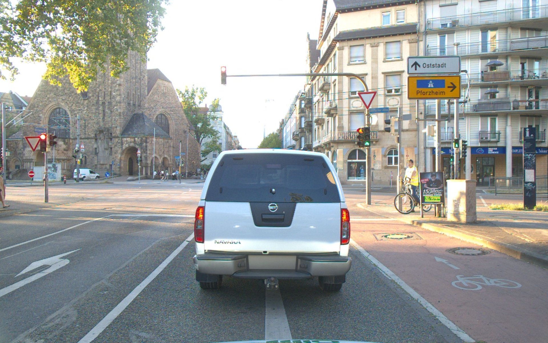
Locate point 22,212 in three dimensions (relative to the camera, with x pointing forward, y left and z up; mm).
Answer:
(17857, 9924, -1615)

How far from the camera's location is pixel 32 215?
634 inches

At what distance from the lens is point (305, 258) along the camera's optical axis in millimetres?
5010

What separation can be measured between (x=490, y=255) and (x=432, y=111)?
1682 inches

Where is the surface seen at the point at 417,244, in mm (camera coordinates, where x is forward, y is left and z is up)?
(9233, -2782, -1445)

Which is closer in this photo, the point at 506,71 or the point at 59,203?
the point at 59,203

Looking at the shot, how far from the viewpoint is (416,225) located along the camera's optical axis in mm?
11925

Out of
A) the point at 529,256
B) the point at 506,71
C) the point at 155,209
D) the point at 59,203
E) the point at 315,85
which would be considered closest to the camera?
the point at 529,256

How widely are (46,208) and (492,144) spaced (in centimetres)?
4133

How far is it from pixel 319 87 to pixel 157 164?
104 ft

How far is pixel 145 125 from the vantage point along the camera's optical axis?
7631 cm

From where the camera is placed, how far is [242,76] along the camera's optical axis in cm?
2174

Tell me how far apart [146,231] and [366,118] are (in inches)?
1647

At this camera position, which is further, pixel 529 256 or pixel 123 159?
pixel 123 159

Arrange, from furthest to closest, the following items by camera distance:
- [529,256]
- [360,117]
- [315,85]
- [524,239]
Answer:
[315,85] > [360,117] > [524,239] > [529,256]

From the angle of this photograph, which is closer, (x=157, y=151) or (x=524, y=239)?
(x=524, y=239)

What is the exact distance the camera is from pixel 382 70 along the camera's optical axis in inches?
1960

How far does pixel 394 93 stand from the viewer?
162 feet

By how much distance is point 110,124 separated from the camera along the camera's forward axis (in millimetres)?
77130

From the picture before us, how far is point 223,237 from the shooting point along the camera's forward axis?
196 inches

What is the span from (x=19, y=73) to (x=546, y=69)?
47.1 metres

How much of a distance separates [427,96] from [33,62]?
21.8 meters

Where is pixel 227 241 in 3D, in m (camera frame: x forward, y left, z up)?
(4.97, 0.55, -0.74)
